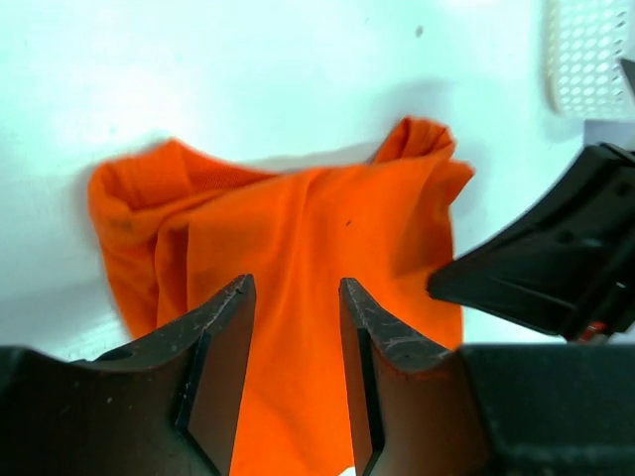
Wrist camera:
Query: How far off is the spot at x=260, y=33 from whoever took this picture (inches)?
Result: 7.6
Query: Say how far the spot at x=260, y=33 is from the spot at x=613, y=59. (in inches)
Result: 14.4
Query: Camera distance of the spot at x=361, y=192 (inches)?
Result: 8.5
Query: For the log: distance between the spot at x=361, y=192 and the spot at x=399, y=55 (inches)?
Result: 4.5
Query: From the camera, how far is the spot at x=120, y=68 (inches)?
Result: 6.1
